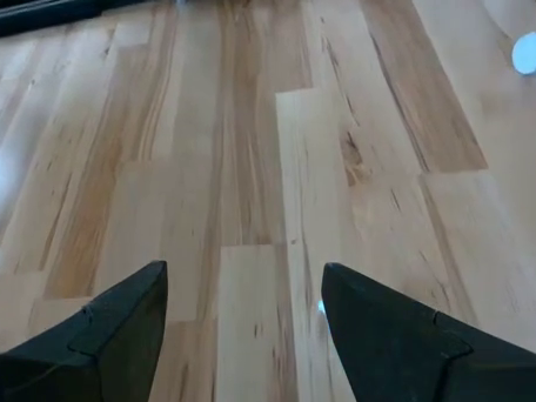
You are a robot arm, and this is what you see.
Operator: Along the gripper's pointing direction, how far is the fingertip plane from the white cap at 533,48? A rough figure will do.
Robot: The white cap at 533,48 lies ahead of the gripper tips, along the gripper axis, by 19 centimeters.
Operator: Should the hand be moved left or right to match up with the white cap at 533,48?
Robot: Relative to my fingers, the white cap at 533,48 is on my right.
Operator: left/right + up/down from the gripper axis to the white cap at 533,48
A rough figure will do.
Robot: To line the gripper up with the white cap at 533,48 in its own frame, it should move 21 centimeters to the right and 7 centimeters up.
